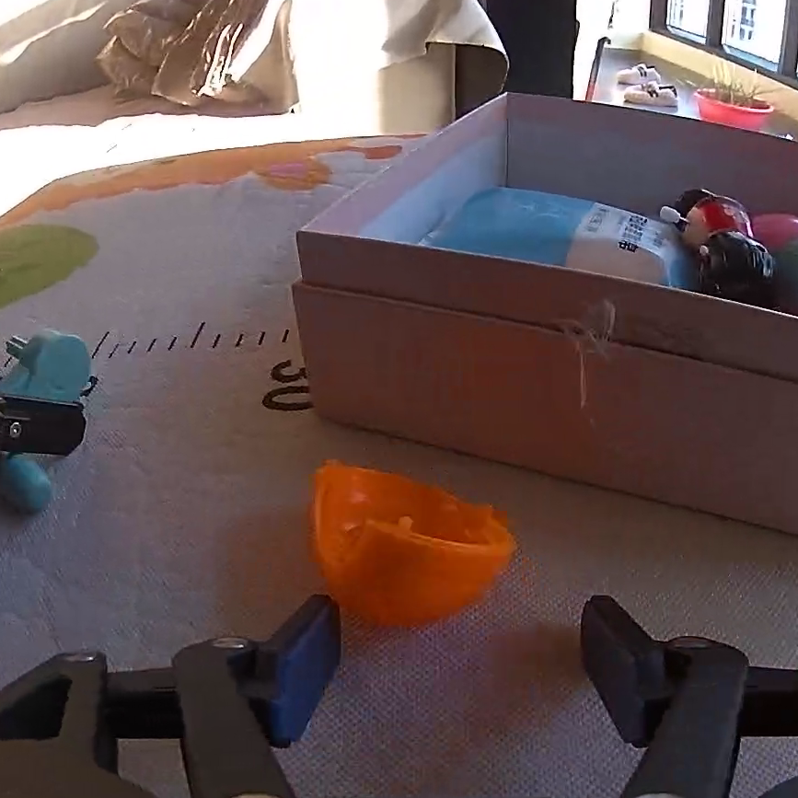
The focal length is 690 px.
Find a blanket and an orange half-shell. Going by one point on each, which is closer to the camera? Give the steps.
Blanket: at (283, 39), depth ≈ 80.8 cm
Orange half-shell: at (408, 540), depth ≈ 13.2 cm
Depths: 13.2 < 80.8
Closer to the camera: orange half-shell
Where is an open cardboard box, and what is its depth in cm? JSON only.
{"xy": [633, 398], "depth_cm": 17.8}
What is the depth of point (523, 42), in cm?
130.3
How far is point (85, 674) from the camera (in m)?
0.075
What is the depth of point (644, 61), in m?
3.399
